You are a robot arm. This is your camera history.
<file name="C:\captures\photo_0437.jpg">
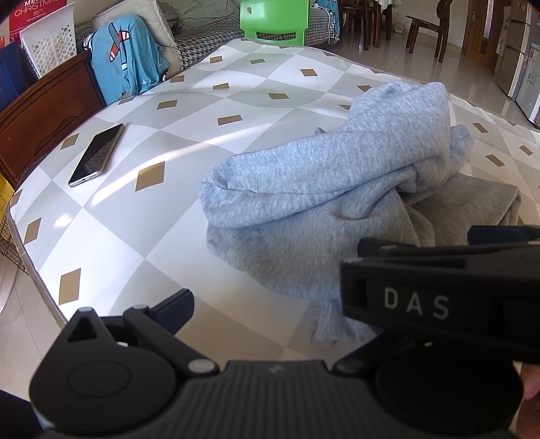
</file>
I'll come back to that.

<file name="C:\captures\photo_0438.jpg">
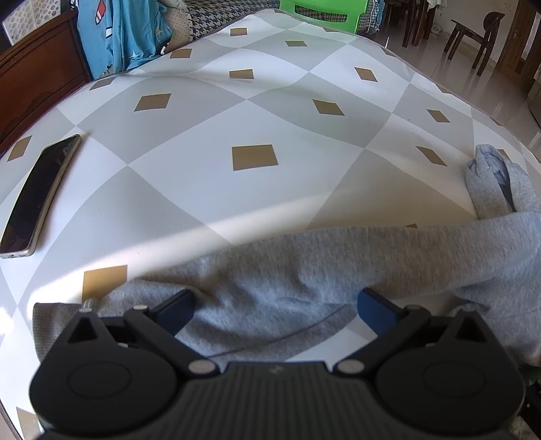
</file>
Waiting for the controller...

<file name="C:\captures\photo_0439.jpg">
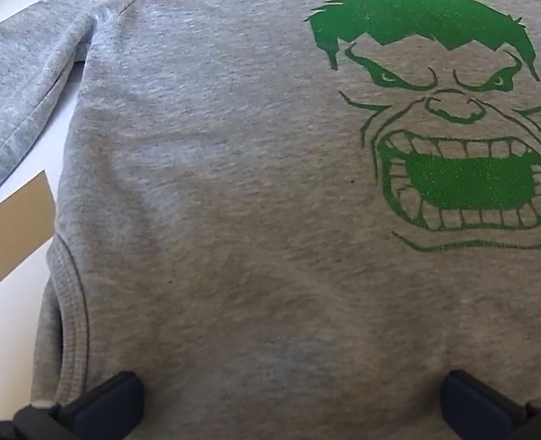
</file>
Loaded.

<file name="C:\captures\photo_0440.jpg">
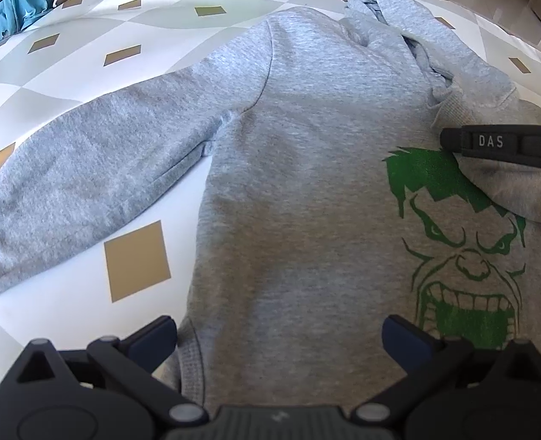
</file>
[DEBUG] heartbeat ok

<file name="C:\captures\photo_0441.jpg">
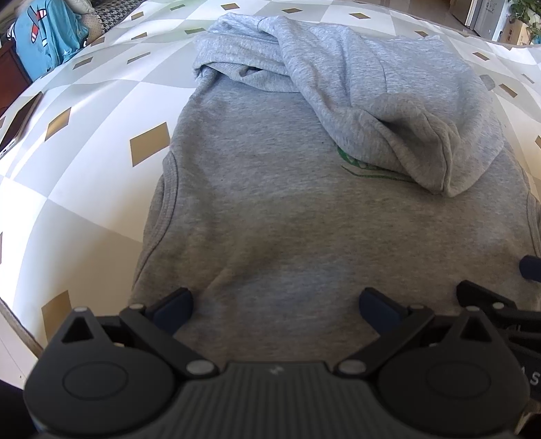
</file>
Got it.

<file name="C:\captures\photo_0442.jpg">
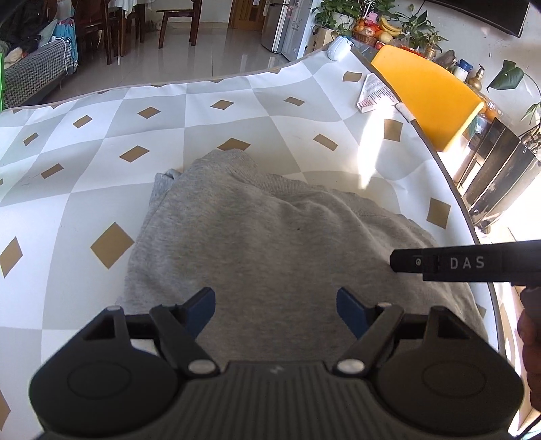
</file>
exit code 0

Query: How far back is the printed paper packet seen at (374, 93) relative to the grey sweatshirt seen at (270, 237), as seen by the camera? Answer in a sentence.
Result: The printed paper packet seen at (374, 93) sits deeper in the scene than the grey sweatshirt seen at (270, 237), by 24.2 cm.
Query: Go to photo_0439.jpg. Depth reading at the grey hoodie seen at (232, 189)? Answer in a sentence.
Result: The grey hoodie seen at (232, 189) lies at roughly 19.2 cm from the camera.
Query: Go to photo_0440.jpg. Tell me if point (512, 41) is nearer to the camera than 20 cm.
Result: No.
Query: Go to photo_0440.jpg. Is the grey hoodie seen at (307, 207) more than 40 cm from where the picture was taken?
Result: No.
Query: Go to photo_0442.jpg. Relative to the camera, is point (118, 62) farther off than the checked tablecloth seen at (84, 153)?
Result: Yes.
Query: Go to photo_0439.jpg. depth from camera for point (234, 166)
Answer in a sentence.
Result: The range from the camera to point (234, 166) is 19.8 cm.
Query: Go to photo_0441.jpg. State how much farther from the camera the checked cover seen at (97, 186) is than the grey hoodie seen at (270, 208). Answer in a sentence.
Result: The distance from the camera to the checked cover seen at (97, 186) exceeds that to the grey hoodie seen at (270, 208) by 3.0 cm.
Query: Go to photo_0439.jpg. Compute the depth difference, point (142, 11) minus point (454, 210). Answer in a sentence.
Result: Point (142, 11) is more remote from the camera than point (454, 210) by 7.5 cm.
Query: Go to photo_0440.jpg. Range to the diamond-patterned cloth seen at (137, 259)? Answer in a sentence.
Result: From where the picture was taken, the diamond-patterned cloth seen at (137, 259) is about 19.0 cm away.
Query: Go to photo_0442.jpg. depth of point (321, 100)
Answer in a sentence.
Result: From the lens, point (321, 100) is about 55.6 cm away.
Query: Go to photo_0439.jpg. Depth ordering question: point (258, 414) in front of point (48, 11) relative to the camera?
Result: Yes.
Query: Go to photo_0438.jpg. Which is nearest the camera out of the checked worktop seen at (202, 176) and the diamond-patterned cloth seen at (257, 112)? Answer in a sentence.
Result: Of the checked worktop seen at (202, 176) and the diamond-patterned cloth seen at (257, 112), the lower depth value goes to the checked worktop.
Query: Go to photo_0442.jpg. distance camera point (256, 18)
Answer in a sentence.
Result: The z-distance from the camera to point (256, 18) is 318.4 cm.
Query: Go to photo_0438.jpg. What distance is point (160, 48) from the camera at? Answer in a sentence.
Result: The distance from the camera to point (160, 48) comes out to 39.2 cm.
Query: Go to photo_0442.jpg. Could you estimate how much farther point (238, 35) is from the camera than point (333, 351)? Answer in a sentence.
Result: The depth gap between point (333, 351) and the farther point (238, 35) is 249.6 cm.
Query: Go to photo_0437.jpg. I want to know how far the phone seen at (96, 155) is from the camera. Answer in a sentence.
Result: The distance from the camera to the phone seen at (96, 155) is 34.9 cm.
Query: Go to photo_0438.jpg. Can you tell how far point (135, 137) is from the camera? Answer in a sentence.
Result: The z-distance from the camera to point (135, 137) is 23.5 cm.
